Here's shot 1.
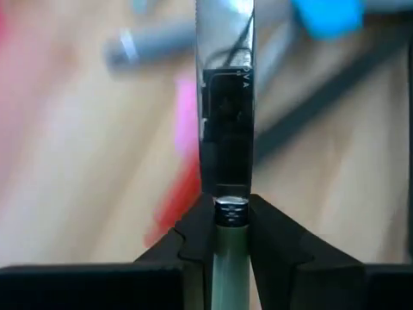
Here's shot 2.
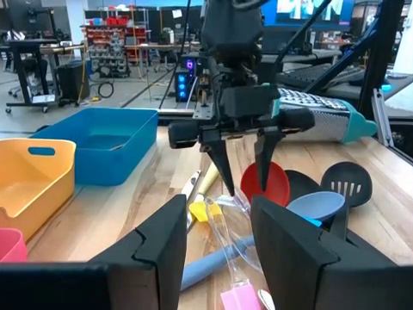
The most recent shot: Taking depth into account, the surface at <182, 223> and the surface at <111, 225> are 29.0 centimeters apart.
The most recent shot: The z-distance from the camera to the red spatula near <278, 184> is 36.2 centimeters.
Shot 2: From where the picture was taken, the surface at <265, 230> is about 9.0 centimeters away.
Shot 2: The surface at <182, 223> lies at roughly 8.5 centimeters from the camera.
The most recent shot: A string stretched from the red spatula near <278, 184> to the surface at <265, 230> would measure 28.2 centimeters.
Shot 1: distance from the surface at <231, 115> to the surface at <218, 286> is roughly 5.8 centimeters
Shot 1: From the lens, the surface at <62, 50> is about 25.0 centimeters away.
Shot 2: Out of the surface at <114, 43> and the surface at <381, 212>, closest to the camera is the surface at <381, 212>.
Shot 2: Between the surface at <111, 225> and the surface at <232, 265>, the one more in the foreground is the surface at <232, 265>.
